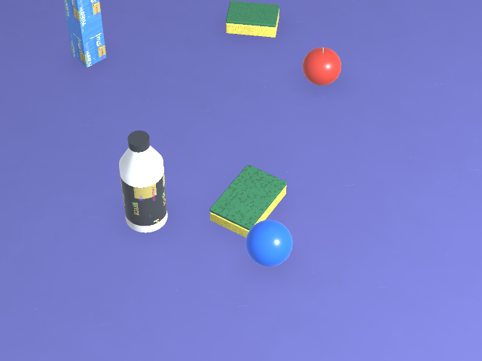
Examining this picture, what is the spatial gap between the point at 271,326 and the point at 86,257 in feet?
0.95

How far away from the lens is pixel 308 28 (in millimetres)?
1933

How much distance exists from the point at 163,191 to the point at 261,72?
36.6cm

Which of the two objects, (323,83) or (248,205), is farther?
(323,83)

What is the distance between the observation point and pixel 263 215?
162.4cm

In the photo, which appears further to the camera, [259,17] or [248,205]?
[259,17]

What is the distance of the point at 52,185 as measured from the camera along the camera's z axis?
66.39 inches

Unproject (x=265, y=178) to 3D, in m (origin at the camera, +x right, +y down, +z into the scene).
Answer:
(0.037, -0.003, 1.658)

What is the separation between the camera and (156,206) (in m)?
1.59

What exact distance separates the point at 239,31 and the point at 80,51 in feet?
0.91

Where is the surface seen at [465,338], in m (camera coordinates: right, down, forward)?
(0.303, 0.215, 1.496)

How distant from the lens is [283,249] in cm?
154.0

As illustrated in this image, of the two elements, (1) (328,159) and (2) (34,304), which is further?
(1) (328,159)

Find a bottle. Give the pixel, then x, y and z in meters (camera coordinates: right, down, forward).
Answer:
[143, 184], at (-0.136, 0.006, 1.545)

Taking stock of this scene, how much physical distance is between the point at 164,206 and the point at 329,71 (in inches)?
15.02

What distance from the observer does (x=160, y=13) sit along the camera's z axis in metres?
1.96

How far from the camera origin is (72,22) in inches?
71.46

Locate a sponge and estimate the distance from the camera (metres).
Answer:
(252, 19), 1.904 metres

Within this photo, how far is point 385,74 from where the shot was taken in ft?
6.07
